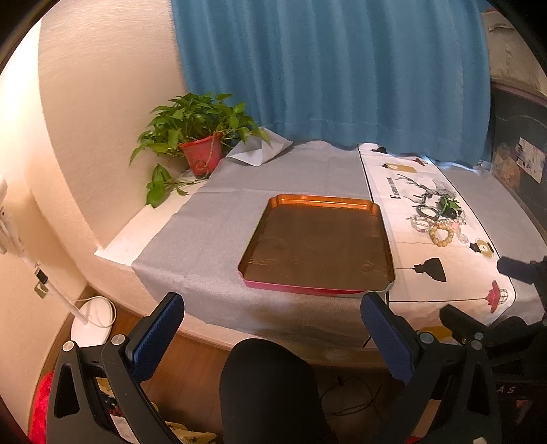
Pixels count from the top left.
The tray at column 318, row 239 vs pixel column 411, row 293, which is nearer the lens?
Pixel column 411, row 293.
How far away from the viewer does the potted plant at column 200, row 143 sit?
58.6 cm.
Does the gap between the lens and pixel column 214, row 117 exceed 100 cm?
No.
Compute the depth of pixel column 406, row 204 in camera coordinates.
43.0 cm.
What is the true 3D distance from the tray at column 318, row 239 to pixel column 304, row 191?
18.2 cm.
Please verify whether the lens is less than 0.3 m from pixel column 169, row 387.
No.
